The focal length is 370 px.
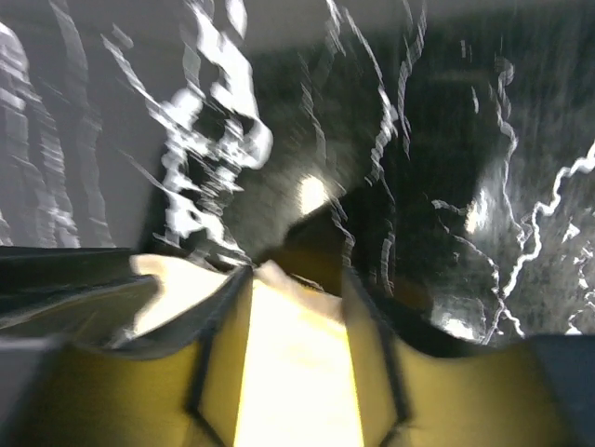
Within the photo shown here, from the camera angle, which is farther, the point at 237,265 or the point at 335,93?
the point at 237,265

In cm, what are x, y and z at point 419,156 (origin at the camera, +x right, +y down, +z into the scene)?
(4.5, -2.7, 13.8)

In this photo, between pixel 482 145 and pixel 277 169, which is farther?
pixel 277 169

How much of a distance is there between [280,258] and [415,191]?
6.8 centimetres

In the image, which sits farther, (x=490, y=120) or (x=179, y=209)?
(x=179, y=209)

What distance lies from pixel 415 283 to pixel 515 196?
1.99 inches

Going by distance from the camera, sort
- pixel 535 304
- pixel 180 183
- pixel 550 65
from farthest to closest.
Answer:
1. pixel 180 183
2. pixel 535 304
3. pixel 550 65

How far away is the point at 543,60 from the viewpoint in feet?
0.38

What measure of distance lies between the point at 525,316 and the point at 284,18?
0.15 meters

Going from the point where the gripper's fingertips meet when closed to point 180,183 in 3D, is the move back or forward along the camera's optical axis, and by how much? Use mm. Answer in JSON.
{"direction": "forward", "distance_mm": 29}

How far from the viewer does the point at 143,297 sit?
17.8cm

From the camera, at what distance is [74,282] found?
0.16 meters

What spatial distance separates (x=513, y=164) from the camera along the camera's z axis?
0.418 ft

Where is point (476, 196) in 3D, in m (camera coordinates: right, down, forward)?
(0.065, -0.012, 0.135)

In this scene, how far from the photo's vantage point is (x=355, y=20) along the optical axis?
131 millimetres

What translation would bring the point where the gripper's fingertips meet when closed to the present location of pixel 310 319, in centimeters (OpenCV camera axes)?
(0.6, 2.4, 2.1)

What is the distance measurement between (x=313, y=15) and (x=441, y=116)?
0.199ft

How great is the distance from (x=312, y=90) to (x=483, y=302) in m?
0.11

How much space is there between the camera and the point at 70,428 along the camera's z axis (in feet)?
0.13

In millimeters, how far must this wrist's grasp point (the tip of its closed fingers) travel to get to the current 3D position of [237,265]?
44

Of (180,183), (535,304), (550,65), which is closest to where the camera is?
(550,65)

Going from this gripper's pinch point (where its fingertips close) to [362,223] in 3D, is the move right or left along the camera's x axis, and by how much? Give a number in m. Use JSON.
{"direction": "right", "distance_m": 0.027}

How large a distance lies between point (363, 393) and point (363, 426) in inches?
0.41

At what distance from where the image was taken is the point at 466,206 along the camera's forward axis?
137 millimetres

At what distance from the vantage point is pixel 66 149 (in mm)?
197

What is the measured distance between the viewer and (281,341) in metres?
0.18

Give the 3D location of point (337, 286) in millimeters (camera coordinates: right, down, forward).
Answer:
(16, 27, 165)
